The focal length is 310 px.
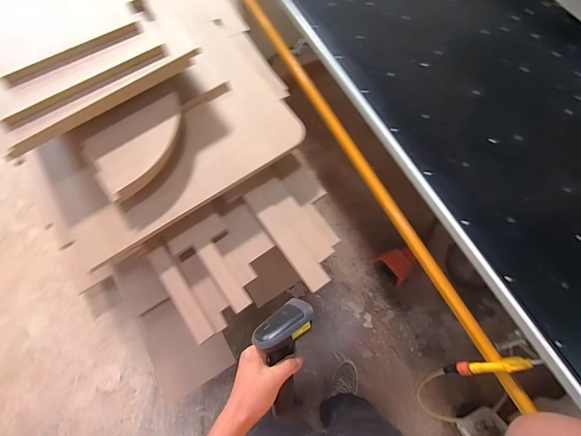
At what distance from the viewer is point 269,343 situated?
0.45 metres

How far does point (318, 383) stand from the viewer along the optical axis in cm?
139.2

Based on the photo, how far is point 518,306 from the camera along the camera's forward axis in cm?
56.7

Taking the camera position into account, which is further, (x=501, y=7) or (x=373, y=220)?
(x=373, y=220)

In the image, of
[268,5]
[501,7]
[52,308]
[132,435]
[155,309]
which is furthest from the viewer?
[52,308]

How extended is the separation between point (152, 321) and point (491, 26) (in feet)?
4.85

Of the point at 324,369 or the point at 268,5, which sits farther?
the point at 324,369

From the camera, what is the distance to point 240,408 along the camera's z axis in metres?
0.44

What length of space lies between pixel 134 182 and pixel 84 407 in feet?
4.60

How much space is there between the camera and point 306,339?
1.46 m

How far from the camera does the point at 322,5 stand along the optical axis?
0.84 meters

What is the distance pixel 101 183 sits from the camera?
692 millimetres

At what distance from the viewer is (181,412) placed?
1404 millimetres

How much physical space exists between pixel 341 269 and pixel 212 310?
93.1 cm

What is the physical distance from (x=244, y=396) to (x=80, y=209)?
0.59 metres

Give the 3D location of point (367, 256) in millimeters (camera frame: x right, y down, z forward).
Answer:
(390, 196, 1578)

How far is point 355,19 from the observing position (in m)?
0.81

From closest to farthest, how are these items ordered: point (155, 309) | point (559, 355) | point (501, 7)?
point (559, 355) < point (501, 7) < point (155, 309)

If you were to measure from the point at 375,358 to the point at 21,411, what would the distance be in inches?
67.94

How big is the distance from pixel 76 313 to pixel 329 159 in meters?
1.51

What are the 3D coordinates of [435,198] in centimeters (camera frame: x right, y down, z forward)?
(30.6, -4.0, 65.6)

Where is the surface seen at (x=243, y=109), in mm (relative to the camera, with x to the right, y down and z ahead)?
(-125, -287, 821)

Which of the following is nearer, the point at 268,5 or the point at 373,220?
the point at 268,5
